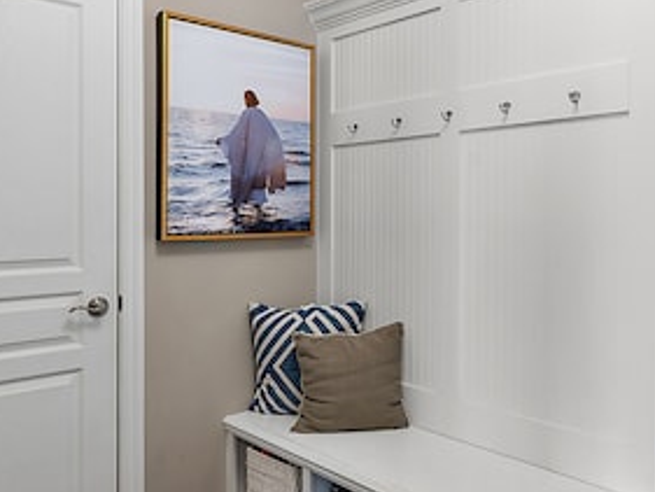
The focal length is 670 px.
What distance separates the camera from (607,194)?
180 cm

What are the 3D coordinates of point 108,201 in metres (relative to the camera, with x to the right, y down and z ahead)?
(-0.71, -0.15, 2.38)

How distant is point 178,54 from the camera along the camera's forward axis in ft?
8.12

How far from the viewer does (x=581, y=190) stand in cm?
186

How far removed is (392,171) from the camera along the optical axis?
2503mm

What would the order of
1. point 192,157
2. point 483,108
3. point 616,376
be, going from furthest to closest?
point 192,157
point 483,108
point 616,376

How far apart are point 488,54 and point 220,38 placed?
102 centimetres

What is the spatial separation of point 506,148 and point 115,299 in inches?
55.2

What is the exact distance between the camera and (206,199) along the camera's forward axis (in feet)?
8.41

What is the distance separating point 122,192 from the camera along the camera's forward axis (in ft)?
7.90

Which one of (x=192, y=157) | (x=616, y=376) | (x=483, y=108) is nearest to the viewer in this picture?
(x=616, y=376)

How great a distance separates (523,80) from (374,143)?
73cm

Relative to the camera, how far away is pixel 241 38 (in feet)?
8.57

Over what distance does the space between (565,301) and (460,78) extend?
83 centimetres

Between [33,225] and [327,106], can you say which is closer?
[33,225]

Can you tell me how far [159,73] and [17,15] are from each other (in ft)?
1.47

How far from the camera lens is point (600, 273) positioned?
71.7 inches

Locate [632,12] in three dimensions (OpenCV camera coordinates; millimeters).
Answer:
(836, -639, 1717)

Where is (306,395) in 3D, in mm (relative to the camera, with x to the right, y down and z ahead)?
(-56, 520, 2425)

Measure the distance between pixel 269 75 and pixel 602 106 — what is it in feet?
4.45

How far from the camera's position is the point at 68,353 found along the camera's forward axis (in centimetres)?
235

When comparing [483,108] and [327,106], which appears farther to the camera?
[327,106]
